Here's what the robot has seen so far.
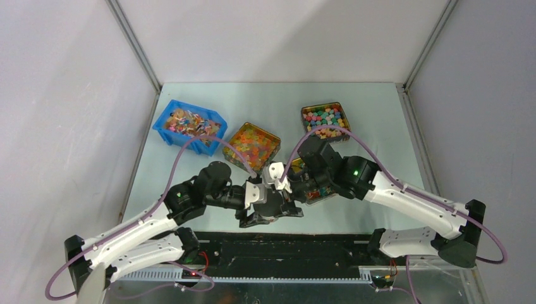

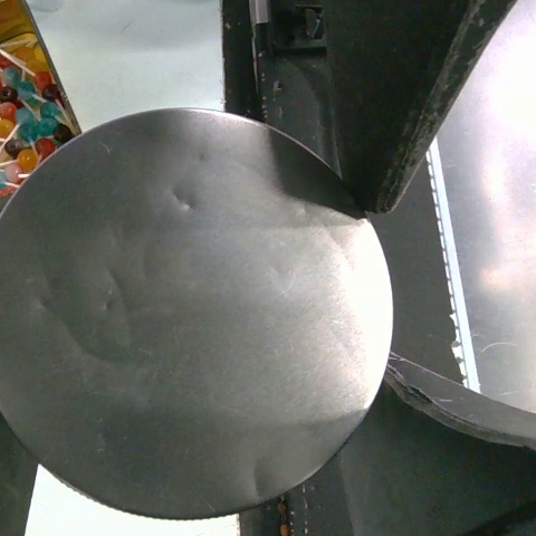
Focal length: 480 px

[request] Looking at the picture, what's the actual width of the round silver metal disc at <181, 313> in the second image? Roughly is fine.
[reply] about 0.08m
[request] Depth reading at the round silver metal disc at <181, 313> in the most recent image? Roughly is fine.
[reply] about 0.09m
